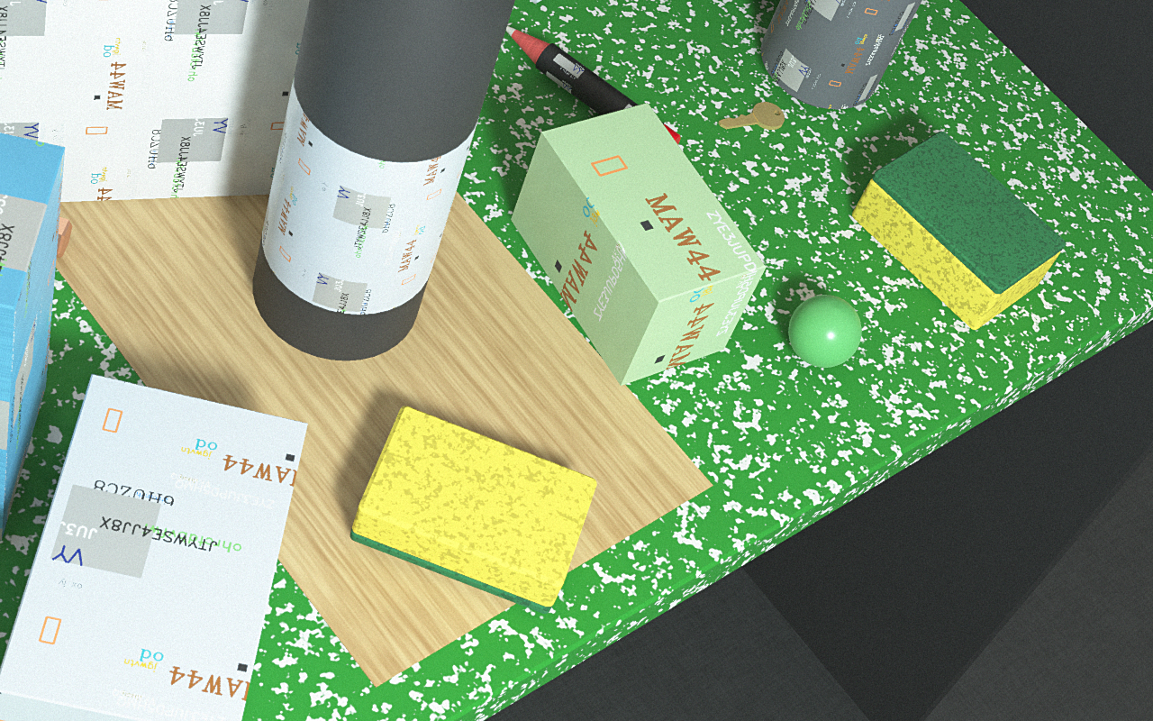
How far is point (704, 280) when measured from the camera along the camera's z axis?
1.05 m

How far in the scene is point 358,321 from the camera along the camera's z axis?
3.384 feet

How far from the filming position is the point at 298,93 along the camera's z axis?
37.08 inches

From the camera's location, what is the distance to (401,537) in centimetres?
98.1

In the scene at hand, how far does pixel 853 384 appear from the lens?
113.5 centimetres

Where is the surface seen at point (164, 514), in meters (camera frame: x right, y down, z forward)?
(-0.181, 0.067, 0.904)

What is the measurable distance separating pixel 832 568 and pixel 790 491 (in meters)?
0.86

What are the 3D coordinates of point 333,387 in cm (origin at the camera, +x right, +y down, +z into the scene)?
(-12.3, 1.4, 104.6)

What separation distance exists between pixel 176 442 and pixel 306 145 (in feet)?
0.49

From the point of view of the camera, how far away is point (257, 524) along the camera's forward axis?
91.3 centimetres

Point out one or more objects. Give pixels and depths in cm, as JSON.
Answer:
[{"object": "sponge", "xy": [474, 509], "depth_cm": 98.8}, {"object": "key", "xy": [758, 117], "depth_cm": 123.7}]

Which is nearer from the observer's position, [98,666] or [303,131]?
[98,666]

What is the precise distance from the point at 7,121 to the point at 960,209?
528 millimetres

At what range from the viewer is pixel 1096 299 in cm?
122.2

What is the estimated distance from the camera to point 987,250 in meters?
1.17

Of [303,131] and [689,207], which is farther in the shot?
[689,207]

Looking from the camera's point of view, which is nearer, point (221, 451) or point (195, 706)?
point (195, 706)

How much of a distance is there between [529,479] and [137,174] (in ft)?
0.87
